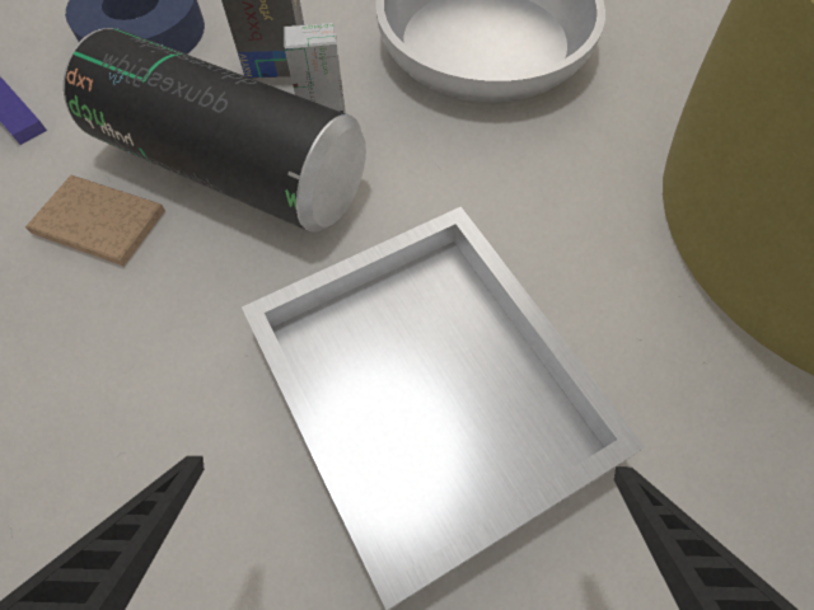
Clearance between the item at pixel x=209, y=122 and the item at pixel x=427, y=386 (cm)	2 cm
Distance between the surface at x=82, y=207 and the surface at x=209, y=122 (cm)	8 cm
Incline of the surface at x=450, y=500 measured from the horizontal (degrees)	0 deg
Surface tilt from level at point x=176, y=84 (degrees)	11 deg
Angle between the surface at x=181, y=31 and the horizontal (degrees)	89 deg
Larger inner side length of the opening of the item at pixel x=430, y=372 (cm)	11 cm
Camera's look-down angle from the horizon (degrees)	61 deg
